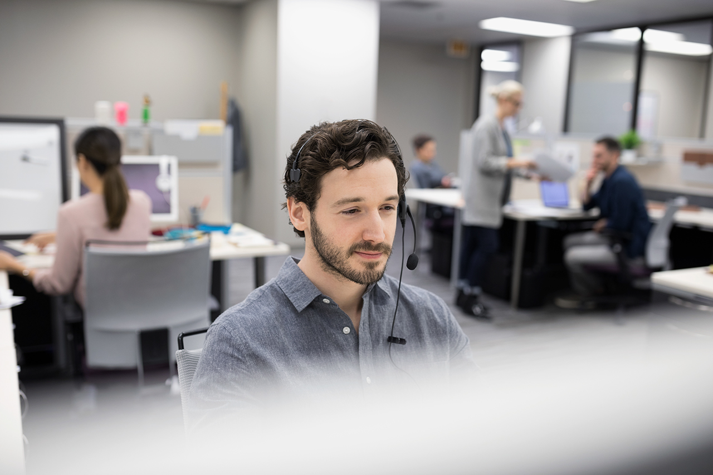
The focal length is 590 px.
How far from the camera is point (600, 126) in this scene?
24.2 ft

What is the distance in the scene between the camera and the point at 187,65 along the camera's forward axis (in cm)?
588

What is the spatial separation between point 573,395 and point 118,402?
2540 mm

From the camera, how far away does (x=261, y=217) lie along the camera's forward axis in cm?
586

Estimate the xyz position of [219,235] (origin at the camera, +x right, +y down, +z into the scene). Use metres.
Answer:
(-0.69, -0.01, 2.98)

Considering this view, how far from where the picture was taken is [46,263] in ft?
7.74

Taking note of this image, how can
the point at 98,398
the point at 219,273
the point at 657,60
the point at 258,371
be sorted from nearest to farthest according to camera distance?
the point at 258,371 < the point at 98,398 < the point at 219,273 < the point at 657,60

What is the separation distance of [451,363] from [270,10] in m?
4.93

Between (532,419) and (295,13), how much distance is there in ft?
17.6

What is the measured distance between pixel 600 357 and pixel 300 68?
520cm

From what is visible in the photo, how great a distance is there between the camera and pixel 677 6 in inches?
210

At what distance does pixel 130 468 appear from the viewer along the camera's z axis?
0.68 feet

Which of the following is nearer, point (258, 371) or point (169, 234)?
point (258, 371)

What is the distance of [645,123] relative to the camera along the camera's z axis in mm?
7223

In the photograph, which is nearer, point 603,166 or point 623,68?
point 603,166

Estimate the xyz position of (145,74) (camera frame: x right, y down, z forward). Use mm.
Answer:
(-2056, -1591, 5738)

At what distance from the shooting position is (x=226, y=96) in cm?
579

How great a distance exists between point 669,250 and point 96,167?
413cm

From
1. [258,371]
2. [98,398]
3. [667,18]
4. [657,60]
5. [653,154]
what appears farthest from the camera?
[657,60]

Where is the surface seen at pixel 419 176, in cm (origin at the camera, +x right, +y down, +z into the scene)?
(60, -58, 561)

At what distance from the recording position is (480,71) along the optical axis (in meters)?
8.34

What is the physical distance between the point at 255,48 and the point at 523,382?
5832mm

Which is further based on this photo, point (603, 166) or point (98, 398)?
point (603, 166)
